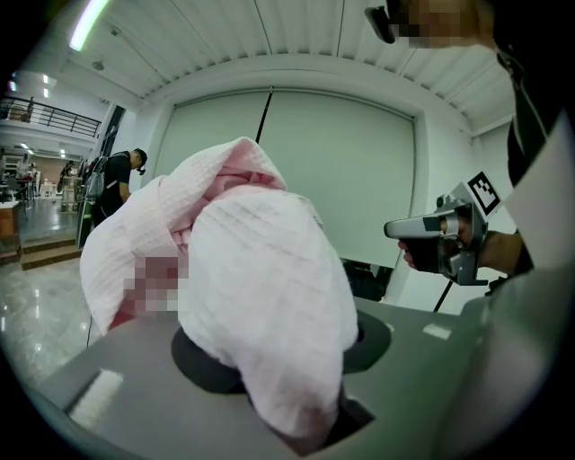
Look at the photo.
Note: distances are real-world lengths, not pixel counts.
the spot at pixel <357, 256> to the spot at pixel <314, 195> dist ... 0.8 m.
depth reading for the spot at pixel <291, 115> ... 1.2 m.
the spot at pixel <291, 180> depth (from camera) ... 1.3 m.
range to the spot at pixel <314, 195> ... 1.3 m.
the spot at pixel <216, 117>–the spot at pixel <385, 240> distance ... 2.5 m.
the spot at pixel <357, 256> depth from viewpoint ... 1.3 m.
dist the spot at pixel <291, 115> to the spot at pixel <367, 156> ... 0.9 m.
sensor-to-spot at pixel <367, 156> distance ... 1.2 m.
